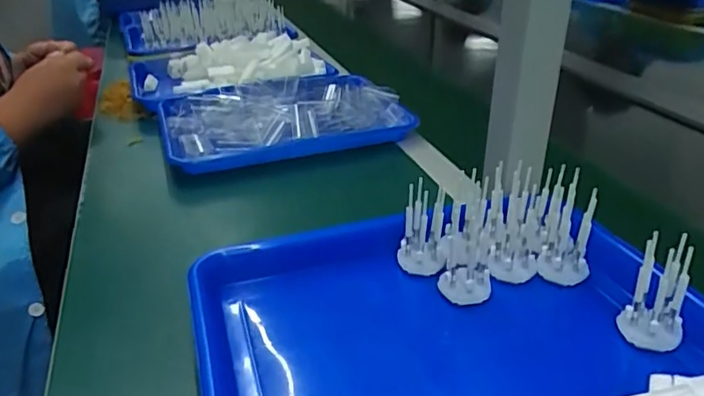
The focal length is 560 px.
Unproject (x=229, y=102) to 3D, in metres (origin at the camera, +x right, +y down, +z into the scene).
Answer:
(-0.178, -0.139, 0.815)

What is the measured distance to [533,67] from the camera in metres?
0.495

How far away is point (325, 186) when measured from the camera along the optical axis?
2.327 feet

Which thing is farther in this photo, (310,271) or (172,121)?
(172,121)

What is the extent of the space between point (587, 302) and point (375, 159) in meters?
0.373

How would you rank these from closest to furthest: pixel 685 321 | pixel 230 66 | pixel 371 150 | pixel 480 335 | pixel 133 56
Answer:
1. pixel 685 321
2. pixel 480 335
3. pixel 371 150
4. pixel 230 66
5. pixel 133 56

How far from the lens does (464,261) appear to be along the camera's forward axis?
45.6cm

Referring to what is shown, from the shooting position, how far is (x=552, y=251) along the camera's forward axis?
45.1cm

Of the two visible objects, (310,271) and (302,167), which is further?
(302,167)

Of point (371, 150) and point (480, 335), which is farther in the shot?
point (371, 150)

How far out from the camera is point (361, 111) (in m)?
0.790

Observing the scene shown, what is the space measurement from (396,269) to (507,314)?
95 mm

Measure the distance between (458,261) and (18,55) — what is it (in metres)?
0.972

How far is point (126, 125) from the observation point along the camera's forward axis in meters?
0.844

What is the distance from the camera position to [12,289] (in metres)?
0.822

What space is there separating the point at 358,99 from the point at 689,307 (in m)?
0.533

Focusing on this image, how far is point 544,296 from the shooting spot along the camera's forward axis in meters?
0.435

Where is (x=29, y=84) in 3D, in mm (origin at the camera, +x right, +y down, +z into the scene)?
(-565, -198, 983)

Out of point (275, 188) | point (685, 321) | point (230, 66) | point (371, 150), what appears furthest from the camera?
point (230, 66)

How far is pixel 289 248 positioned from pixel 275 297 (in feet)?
0.145

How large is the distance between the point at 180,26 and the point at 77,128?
1.200ft

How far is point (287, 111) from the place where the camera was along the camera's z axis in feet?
2.683

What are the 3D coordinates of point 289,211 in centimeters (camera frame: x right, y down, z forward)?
(-7.8, 1.7, 70.7)
